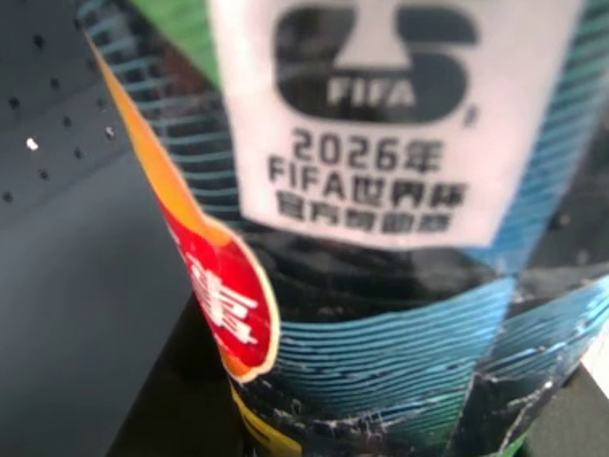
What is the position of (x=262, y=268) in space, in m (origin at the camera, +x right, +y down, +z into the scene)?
(-0.004, 0.004, 0.051)

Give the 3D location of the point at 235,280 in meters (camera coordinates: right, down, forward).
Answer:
(-0.007, 0.005, 0.054)

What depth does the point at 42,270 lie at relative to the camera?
32.7 cm

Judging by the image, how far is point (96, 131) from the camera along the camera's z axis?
0.33 m

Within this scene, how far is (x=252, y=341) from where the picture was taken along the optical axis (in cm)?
6.0

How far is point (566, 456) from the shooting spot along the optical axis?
72 mm

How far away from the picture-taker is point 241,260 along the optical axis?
2.02 inches

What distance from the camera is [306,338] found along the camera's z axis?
56mm

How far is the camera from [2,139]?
28.8cm

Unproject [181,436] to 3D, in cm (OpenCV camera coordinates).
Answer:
(-1.8, 3.0, 7.5)

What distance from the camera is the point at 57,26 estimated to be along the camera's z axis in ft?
0.93

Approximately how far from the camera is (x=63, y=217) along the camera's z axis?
335mm
